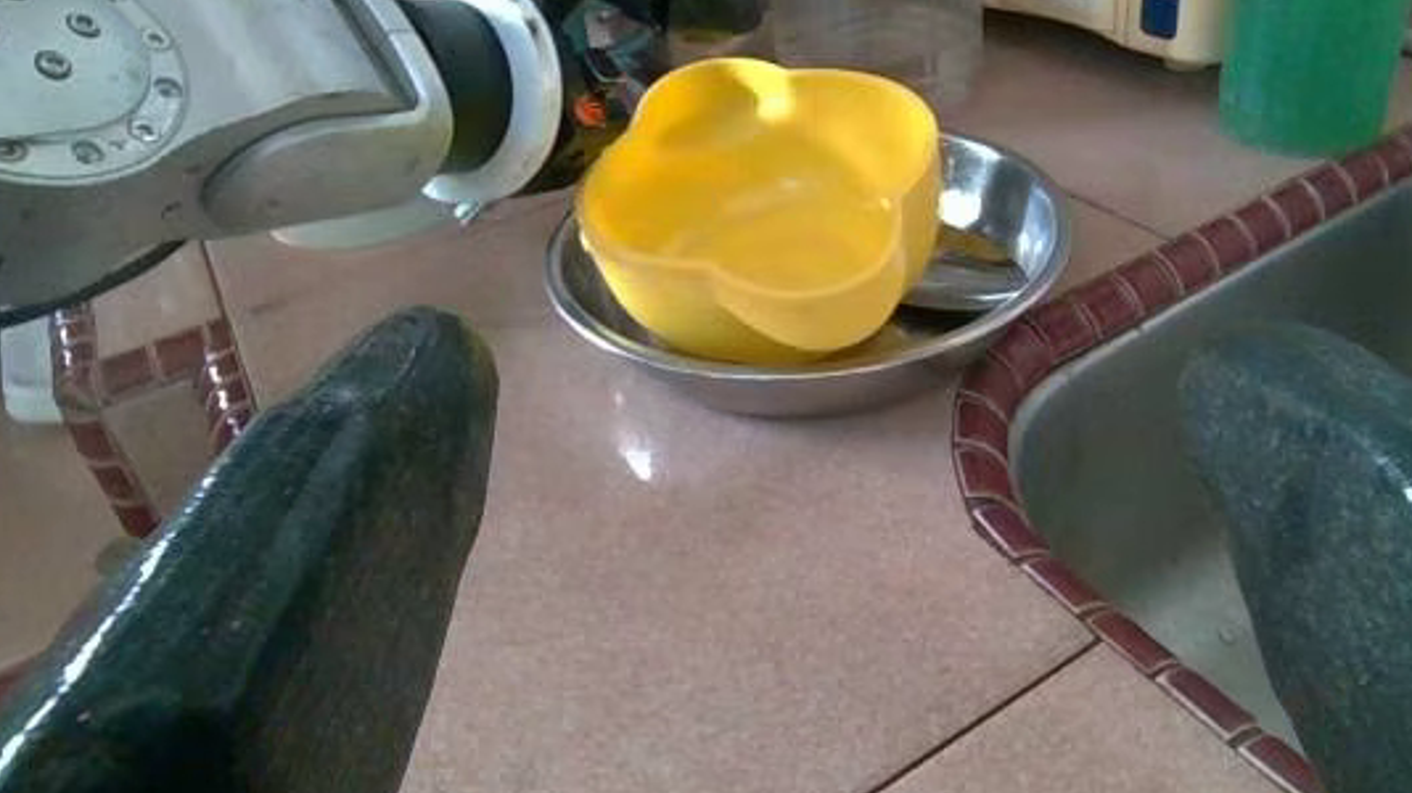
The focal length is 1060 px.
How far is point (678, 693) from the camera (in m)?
0.23
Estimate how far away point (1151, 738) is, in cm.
20.8
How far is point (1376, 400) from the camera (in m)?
0.08
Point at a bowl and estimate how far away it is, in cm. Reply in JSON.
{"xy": [760, 210], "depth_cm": 35.4}
